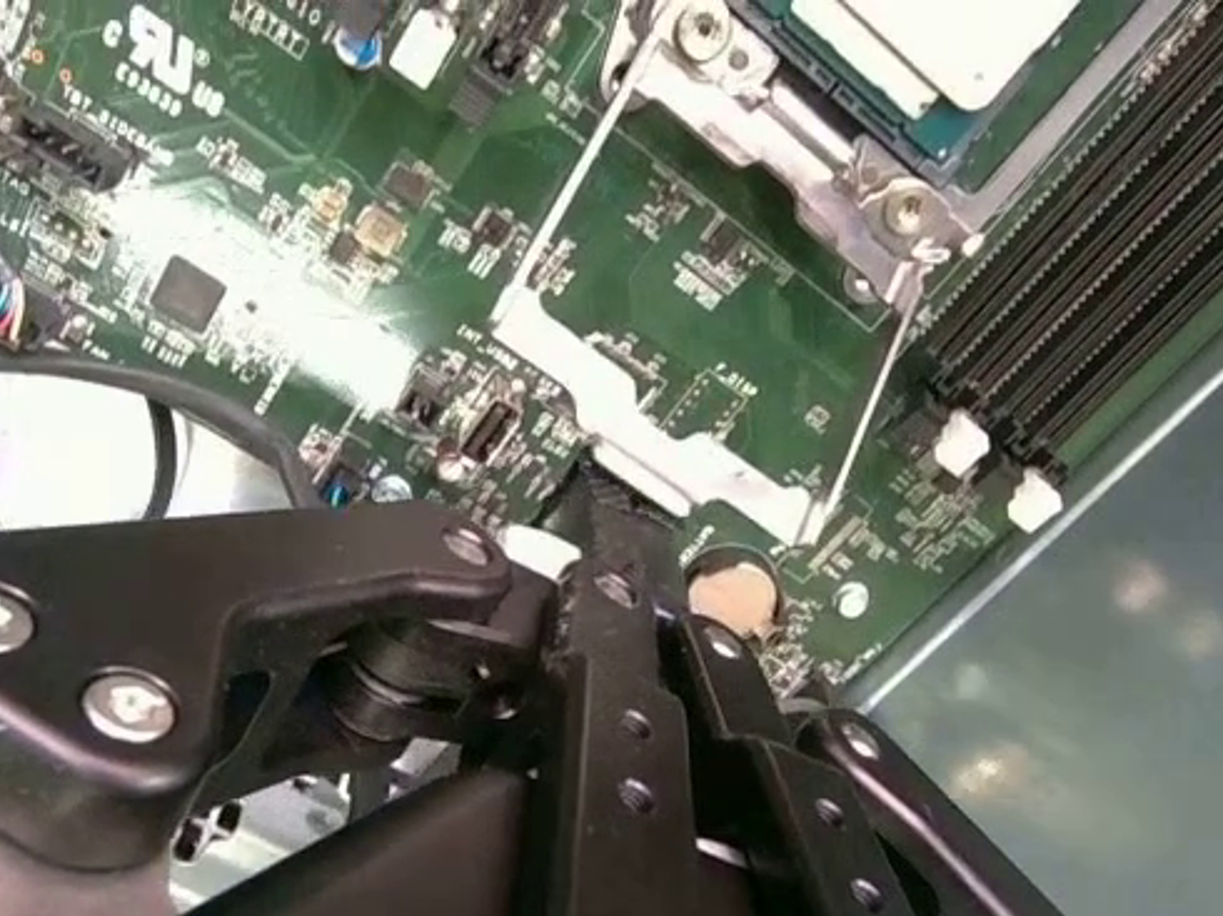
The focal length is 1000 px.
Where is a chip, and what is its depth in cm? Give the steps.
Position in the image: (185, 298)
Endpoints: (160, 280), (215, 310)
Apparent size = sqrt((215 - 160)^2 + (310 - 280)^2) = 63 px
Real size: about 1.1 cm
Depth = focal length * real size / apparent size = 1000 * 1.1 / 63 = 17.5 cm
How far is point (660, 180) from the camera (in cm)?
17.1
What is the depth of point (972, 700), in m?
0.20
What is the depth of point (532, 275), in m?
0.18
